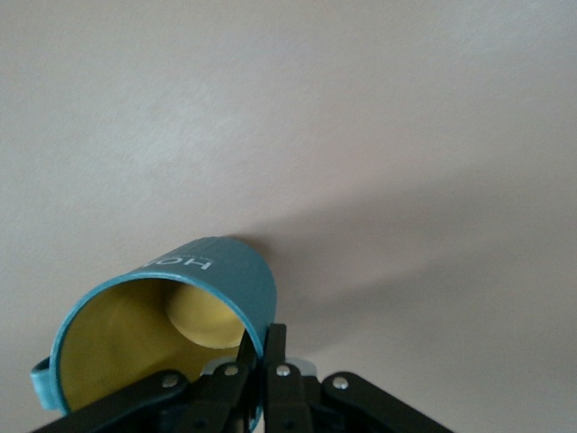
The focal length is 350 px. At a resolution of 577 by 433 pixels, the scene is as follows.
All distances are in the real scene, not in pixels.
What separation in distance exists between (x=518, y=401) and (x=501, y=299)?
0.08 meters

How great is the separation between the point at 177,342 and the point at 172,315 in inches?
0.67

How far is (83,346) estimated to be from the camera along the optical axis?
14.2cm

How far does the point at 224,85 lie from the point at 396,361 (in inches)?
8.74

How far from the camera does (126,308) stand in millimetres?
175

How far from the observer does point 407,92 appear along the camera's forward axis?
0.23m

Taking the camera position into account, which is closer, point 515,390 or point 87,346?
point 87,346

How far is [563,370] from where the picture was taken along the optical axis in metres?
0.25

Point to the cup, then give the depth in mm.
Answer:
(212, 275), 143 mm

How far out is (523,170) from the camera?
23.2 centimetres

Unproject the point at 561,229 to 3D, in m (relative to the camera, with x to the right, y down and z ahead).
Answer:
(0.185, 0.008, 0.237)

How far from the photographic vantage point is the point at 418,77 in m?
0.23

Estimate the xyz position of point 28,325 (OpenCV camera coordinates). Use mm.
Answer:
(-183, 75, 241)

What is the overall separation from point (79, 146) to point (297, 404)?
8.56 inches

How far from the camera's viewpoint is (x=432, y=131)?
0.750 feet

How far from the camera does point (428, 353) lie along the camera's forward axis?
0.806 feet

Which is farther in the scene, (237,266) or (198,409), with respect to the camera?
(237,266)
